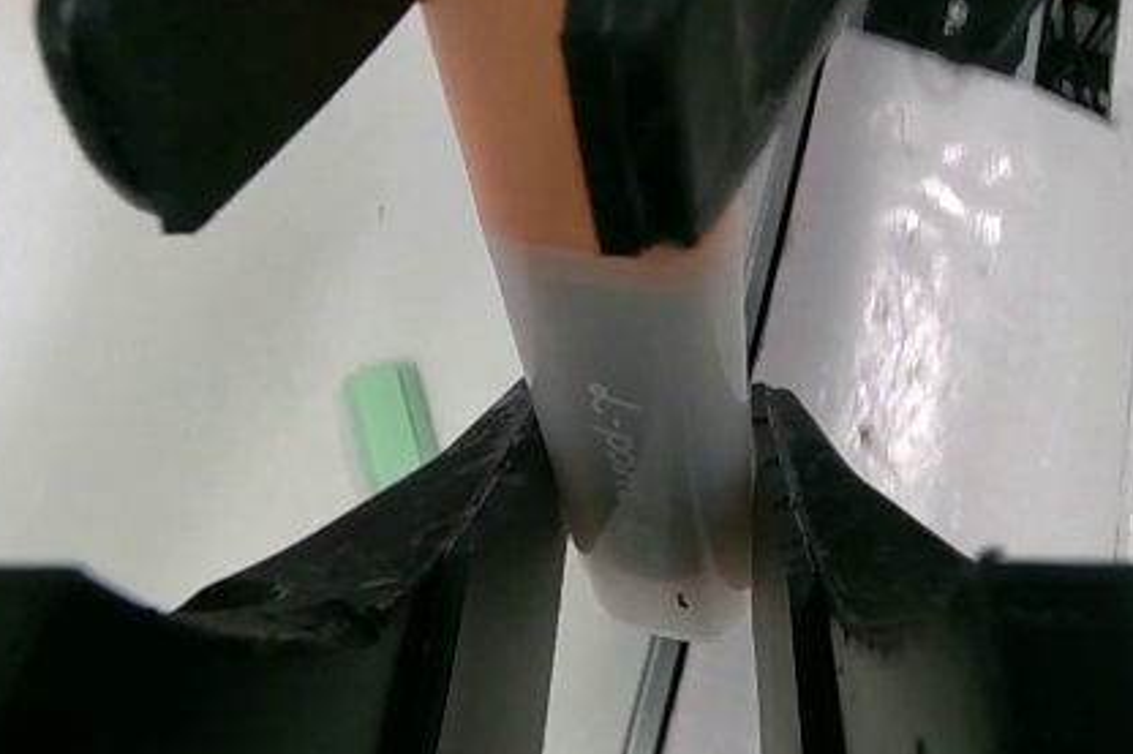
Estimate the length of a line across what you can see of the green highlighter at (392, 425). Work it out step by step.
Physical size: about 2.6 cm
Edge pixels: (356, 434), (430, 416)
Apparent size = sqrt((430 - 356)^2 + (434 - 416)^2) = 76 px
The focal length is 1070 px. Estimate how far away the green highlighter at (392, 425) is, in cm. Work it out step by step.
Depth = focal length * physical size / apparent size = 1070 * 2.6 / 76 = 36.6 cm
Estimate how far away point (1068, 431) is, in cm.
40.5
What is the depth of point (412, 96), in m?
0.418
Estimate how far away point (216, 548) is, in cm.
34.8
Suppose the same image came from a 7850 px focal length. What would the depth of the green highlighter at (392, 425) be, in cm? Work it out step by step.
Depth = focal length * physical size / apparent size = 7850 * 2.6 / 76 = 268.6 cm
